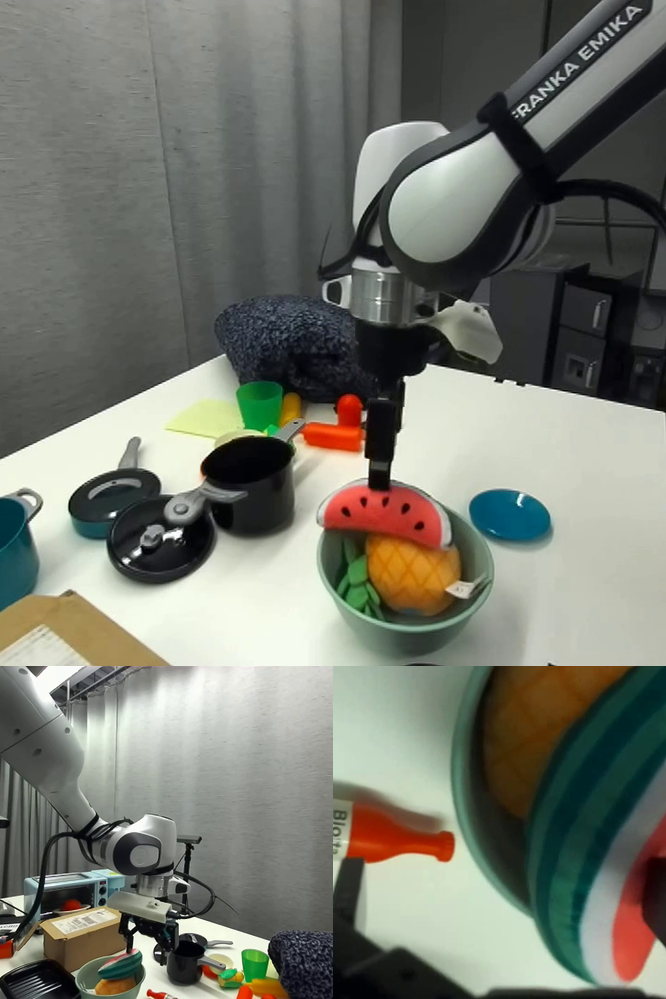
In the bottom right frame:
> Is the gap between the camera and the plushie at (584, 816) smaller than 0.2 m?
yes
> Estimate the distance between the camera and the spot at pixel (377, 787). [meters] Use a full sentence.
The spot at pixel (377, 787) is at a depth of 0.271 m.
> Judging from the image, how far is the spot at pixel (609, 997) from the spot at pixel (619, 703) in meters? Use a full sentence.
A straight line from the spot at pixel (609, 997) to the spot at pixel (619, 703) would be 0.091 m long.
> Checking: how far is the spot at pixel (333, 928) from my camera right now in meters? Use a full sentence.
The spot at pixel (333, 928) has a depth from the camera of 0.111 m.
